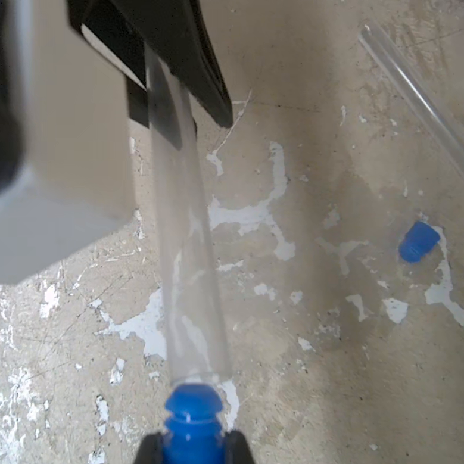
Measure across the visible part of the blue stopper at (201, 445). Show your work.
True size ≈ 1.3 cm
Edge pixels: (163, 445), (223, 445)
Size in the image = 223 - 163 = 60 px
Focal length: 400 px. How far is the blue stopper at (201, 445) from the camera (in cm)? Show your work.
Distance = focal length × true size / size in the image = 400 × 1.3 / 60 = 8.7 cm
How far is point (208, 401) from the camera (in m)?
0.089
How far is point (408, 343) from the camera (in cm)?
23.9
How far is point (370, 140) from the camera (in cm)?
25.9
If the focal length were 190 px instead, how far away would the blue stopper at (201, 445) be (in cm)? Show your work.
Distance = focal length × true size / size in the image = 190 × 1.3 / 60 = 4.1 cm
